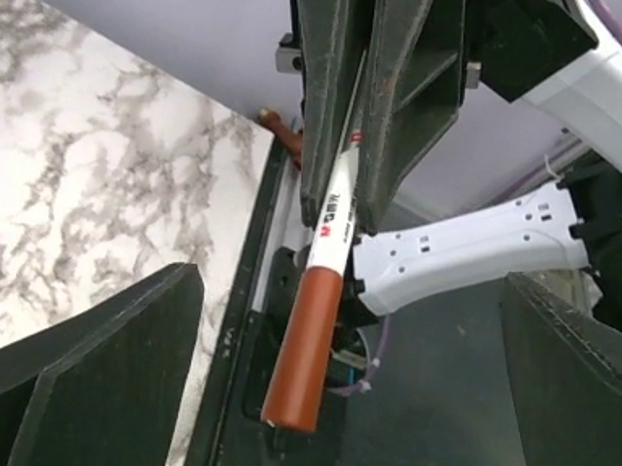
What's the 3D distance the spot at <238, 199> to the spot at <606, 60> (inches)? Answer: 18.8
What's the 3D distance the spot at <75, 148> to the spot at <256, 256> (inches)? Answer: 8.5
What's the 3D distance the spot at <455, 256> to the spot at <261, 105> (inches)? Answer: 15.8
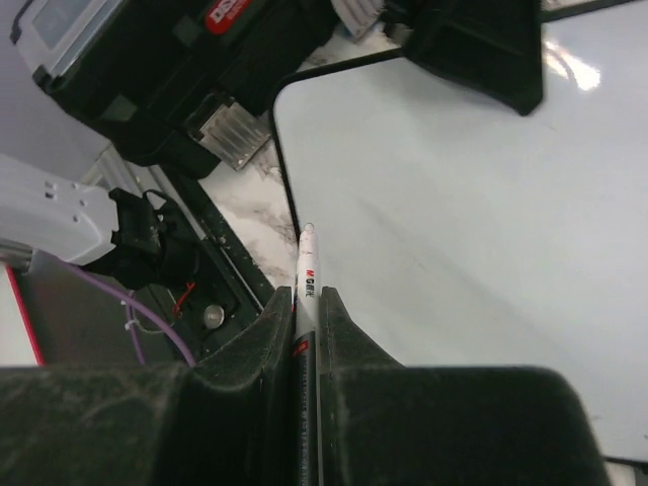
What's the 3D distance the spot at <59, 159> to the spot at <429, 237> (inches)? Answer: 24.3
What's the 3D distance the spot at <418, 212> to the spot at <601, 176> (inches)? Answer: 4.1
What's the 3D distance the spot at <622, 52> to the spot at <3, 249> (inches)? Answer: 31.8
